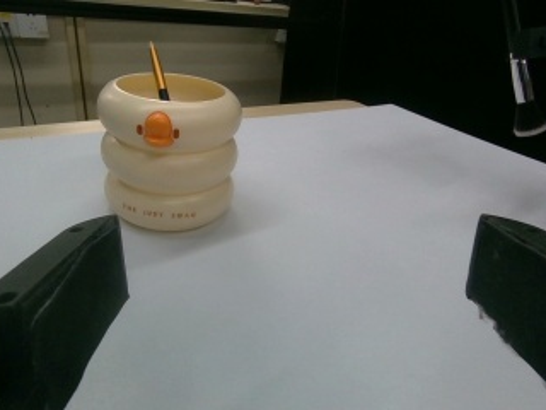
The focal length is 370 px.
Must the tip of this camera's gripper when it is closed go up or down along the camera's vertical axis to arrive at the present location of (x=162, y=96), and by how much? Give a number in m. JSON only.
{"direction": "up", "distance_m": 0.091}

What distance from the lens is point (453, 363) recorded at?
8.48 inches

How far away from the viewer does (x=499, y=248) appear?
82 millimetres

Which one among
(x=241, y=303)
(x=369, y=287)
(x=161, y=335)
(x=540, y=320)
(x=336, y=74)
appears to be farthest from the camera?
(x=336, y=74)

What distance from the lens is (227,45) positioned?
1.688 m

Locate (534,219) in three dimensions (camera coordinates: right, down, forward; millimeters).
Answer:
(266, 15, 385)

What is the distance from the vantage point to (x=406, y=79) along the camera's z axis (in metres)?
1.293

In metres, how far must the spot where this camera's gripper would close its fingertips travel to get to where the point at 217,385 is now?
0.112

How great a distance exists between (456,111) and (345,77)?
520mm

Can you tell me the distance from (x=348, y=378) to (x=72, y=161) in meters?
0.312

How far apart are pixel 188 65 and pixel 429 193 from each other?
1453mm

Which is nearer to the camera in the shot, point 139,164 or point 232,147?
point 139,164

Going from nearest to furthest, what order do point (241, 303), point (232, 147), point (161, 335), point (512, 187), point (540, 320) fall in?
point (540, 320), point (161, 335), point (241, 303), point (232, 147), point (512, 187)

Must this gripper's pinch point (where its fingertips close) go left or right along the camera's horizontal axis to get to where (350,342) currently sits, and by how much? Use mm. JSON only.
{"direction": "right", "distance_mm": 40}

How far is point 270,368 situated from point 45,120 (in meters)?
1.453

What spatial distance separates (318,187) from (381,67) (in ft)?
3.815

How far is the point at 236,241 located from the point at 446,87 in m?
1.133

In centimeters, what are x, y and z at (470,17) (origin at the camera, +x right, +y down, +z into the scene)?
(56.3, -53.6, 107.8)

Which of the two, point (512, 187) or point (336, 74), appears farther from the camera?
point (336, 74)

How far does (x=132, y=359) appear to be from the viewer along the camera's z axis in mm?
186

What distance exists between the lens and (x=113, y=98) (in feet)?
0.768

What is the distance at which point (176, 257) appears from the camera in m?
0.258

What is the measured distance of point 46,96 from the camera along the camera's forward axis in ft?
4.222

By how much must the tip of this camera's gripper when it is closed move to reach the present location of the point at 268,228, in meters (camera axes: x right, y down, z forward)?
(-0.009, 0.011, 0.190)

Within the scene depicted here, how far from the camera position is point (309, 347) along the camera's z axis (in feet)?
0.688

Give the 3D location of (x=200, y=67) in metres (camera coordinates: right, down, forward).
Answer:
(-0.328, -0.617, 1.650)
